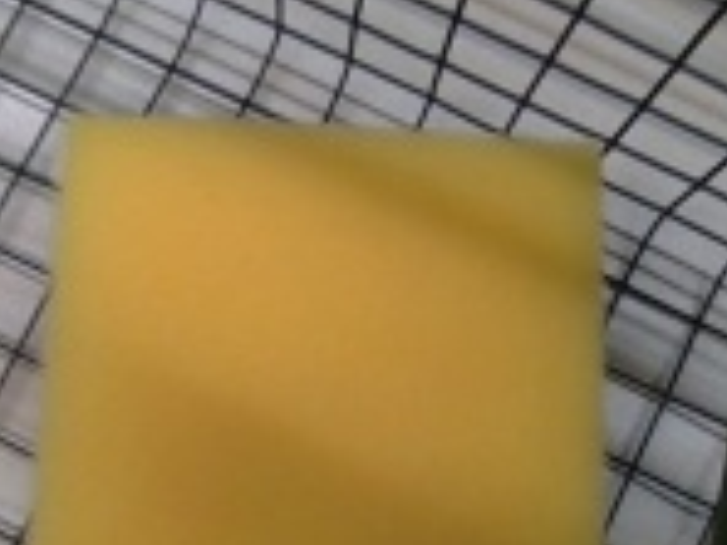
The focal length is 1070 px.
How much farther into the scene does the point at (x=680, y=228) lie than the point at (x=537, y=311) (cm)? No need to be exact.
Relative to the camera, the point at (x=680, y=228) is deeper than the point at (x=537, y=311) by 4 cm.
So how far is the point at (x=292, y=449) from the point at (x=537, y=311) (cm)? No need to be exact.
A string stretched from the point at (x=292, y=449) to the point at (x=537, y=311) would measure 3 cm.
What's the distance to the point at (x=292, y=449) from the camera position (cm)? No need to be exact.
Along the camera's viewing axis, the point at (x=292, y=449) is 12 cm out.
Tell me the distance from the camera to the point at (x=154, y=424). [cm] No need to be exact.
Judging by eye, the point at (x=154, y=424) is 12 cm from the camera.
Tell me the distance between the point at (x=154, y=424) and the point at (x=680, y=228). [cm] No need to be exact.
The distance of the point at (x=154, y=424) from the point at (x=680, y=228) is about 9 cm.
please estimate depth for the point at (x=282, y=414)
[cm] No need to be exact.
From the viewpoint of this photo, the point at (x=282, y=414) is 13 cm away.
